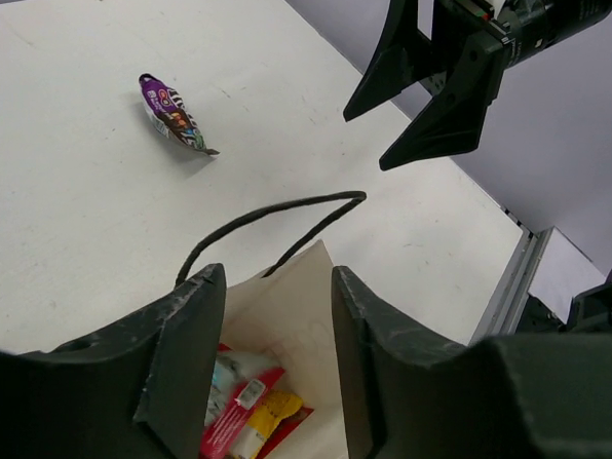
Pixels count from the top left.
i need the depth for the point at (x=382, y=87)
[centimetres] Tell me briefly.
36.5 centimeters.
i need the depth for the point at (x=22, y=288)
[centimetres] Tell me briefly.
33.8 centimeters.
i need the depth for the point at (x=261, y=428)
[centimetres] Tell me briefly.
27.8 centimeters.
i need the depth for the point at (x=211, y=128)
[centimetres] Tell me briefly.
51.6 centimeters.
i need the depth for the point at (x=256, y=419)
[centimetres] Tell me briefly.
28.2 centimeters.
